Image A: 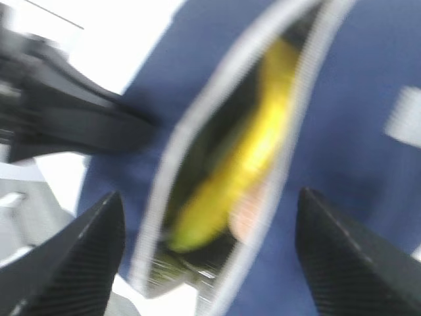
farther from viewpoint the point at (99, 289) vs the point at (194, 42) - The point at (194, 42)
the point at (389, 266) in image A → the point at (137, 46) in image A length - 20.7 inches
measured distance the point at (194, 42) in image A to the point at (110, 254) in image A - 4.1 inches
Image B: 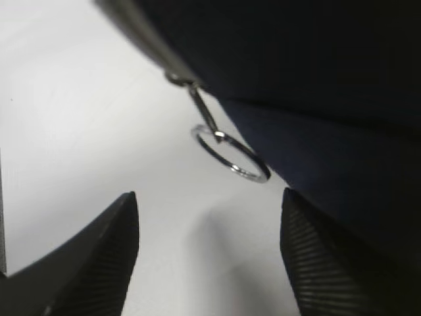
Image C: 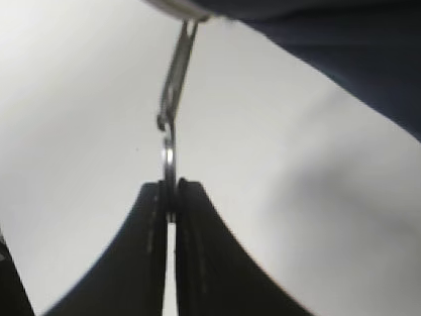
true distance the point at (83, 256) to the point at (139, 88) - 3.0 inches
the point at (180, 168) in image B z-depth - 7.2 inches
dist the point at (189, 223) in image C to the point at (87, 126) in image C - 5.4 inches
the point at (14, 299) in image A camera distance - 2.4 inches
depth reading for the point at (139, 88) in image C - 8.4 inches
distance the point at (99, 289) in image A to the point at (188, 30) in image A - 4.7 inches
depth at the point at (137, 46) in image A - 21.0 inches
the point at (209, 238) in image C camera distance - 3.6 inches
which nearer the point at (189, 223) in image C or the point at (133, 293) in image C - The point at (133, 293) in image C
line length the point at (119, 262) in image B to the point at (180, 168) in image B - 3.5 inches
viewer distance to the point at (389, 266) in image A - 2.8 inches
